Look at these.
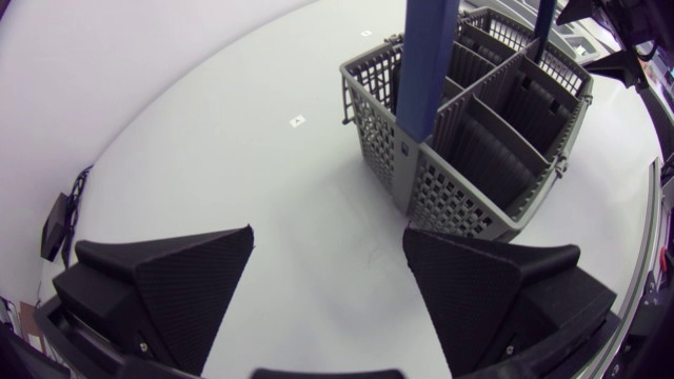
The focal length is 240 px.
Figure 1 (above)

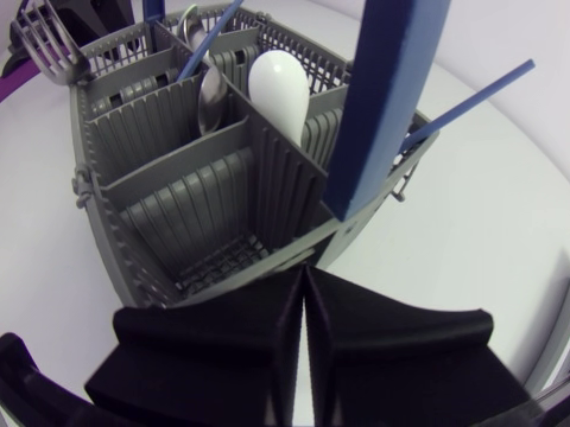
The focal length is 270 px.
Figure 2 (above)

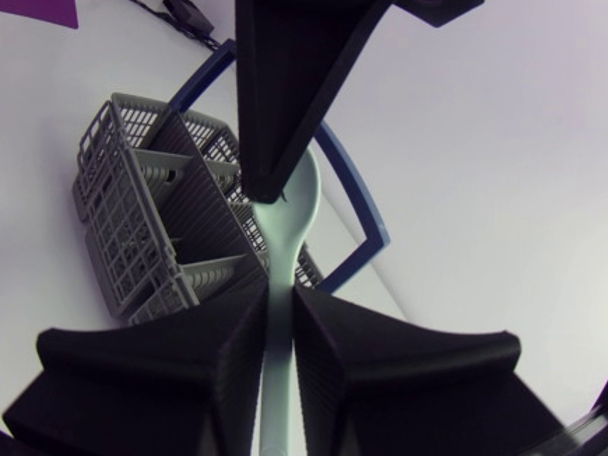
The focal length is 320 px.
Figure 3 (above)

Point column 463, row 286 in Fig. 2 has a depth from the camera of 20 cm.
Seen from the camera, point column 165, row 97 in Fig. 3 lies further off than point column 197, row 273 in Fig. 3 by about 31 cm.
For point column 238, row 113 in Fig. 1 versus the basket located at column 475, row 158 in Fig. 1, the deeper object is point column 238, row 113 in Fig. 1.
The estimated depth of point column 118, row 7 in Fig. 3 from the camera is 58 cm.
